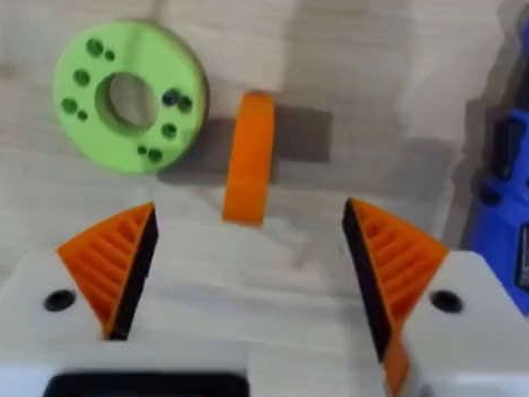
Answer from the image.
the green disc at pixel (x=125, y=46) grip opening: 9 centimetres
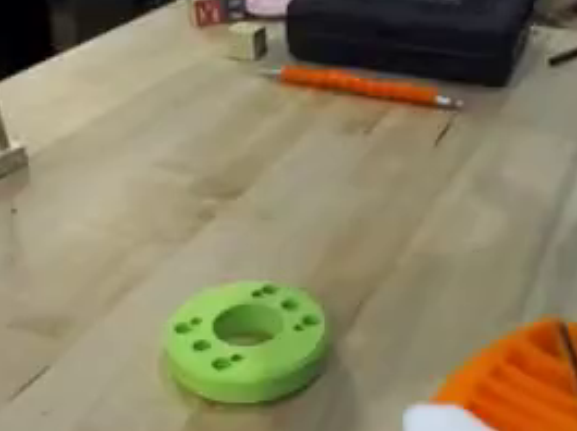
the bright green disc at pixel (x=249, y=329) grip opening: 9 centimetres
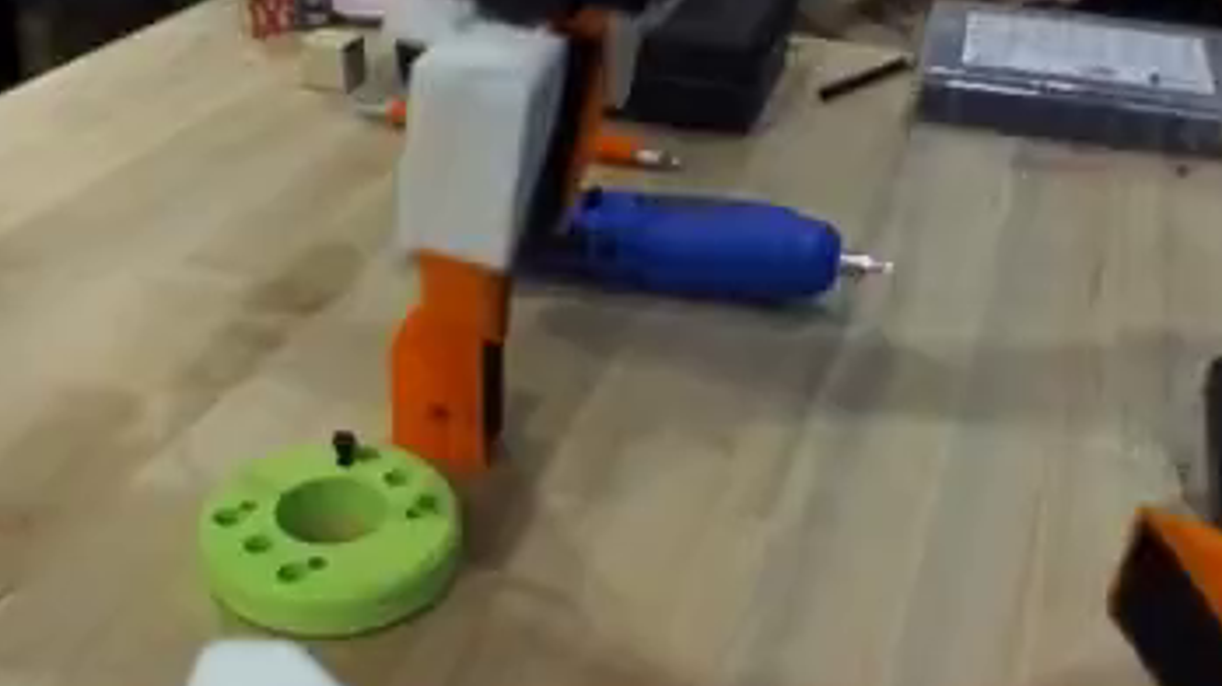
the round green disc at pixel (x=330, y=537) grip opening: 8 centimetres
